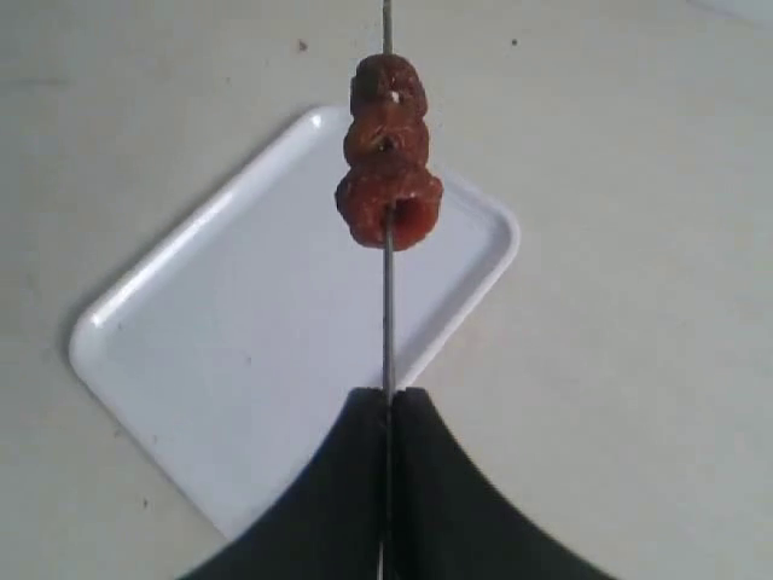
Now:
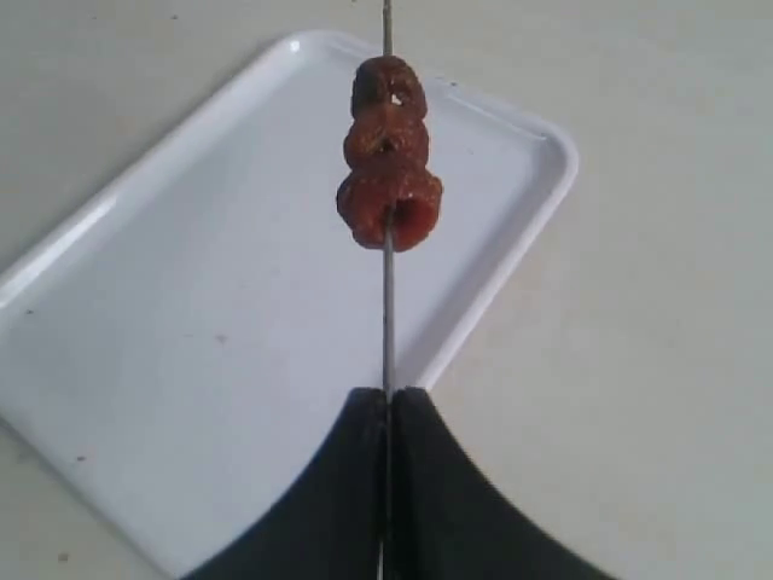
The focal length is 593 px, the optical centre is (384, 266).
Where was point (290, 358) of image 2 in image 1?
[294, 374]
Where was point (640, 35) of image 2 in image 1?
[599, 126]
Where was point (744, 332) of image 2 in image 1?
[623, 384]
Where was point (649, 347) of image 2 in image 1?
[549, 389]
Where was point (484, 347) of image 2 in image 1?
[431, 378]
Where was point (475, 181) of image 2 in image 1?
[444, 247]
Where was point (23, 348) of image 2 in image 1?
[115, 351]
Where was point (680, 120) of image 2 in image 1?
[614, 206]
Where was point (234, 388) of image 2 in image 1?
[254, 392]
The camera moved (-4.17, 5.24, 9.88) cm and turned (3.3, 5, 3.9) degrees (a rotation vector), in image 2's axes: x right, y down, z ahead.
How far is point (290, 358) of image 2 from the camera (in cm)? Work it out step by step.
Same point in image 1: (294, 374)
Lens distortion: small
Corrected for the turn = (294, 374) rotated by (-3.3, -5, -3.9) degrees = (248, 420)
Disparity in y = 420 − 358 = 62 px
Pixels from centre = 420 − 266 = 154 px
Depth = (focal length × move down − pixels from centre × move ahead) ÷ disparity = (593 × 5.24 − 154 × 9.88) ÷ 62 = (3107.32 − 1521.52) ÷ 62 = 1585.8 ÷ 62 = 25.6 cm
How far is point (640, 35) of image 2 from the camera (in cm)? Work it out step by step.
Same point in image 1: (599, 126)
Lens distortion: small
Corrected for the turn = (599, 126) rotated by (-3.3, -5, -3.9) degrees = (532, 153)
Disparity in y = 153 − 35 = 118 px
Pixels from centre = 153 − 266 = -113 px
Depth = (focal length × move down − pixels from centre × move ahead) ÷ disparity = (593 × 5.24 − (-113) × 9.88) ÷ 118 = (3107.32 − (-1116.44)) ÷ 118 = 4223.76 ÷ 118 = 35.8 cm
